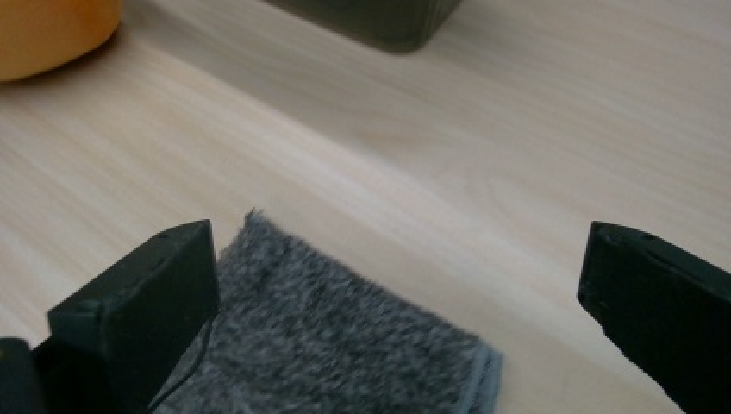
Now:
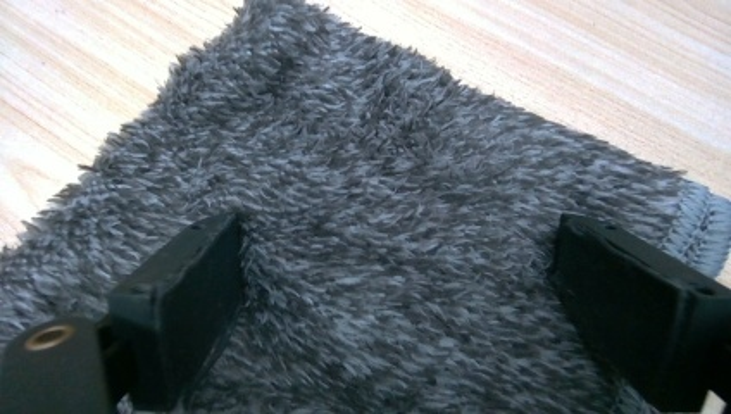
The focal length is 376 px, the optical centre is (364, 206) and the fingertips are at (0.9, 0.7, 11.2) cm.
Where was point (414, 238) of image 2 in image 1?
[329, 380]
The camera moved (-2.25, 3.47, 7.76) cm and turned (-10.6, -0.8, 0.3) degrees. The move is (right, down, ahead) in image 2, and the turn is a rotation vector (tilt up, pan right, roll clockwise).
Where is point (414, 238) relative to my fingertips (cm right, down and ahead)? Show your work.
Match in image 1: (329, 380)
Lens distortion: small
With the camera's turn undone = (329, 380) rotated by (10.6, 0.8, -0.3) degrees = (337, 301)
Shift in x = 337 - 414 = -77 px
Pixels from centre = 337 - 364 = -27 px
Depth = (focal length · move right - pixels from centre · move ahead) / shift = (376 · (-2.25) - (-27) · 7.76) / (-77) = (-846 - (-209.52)) / (-77) = -636.48 / (-77) = 8.3 cm
Right of the camera = (x - centre x) · depth / focal length = (414 - 364) · 8.3 / 376 = 1.1 cm
Down from the camera = (y - centre y) · depth / focal length = (238 - 206) · 8.3 / 376 = 0.7 cm
Offset = (right, down, depth) - fingertips = (1.1, 0.7, 8.3) - (0.9, 0.7, 11.2) = (0.2, 0.0, -2.9) cm
Between the fingers? maybe
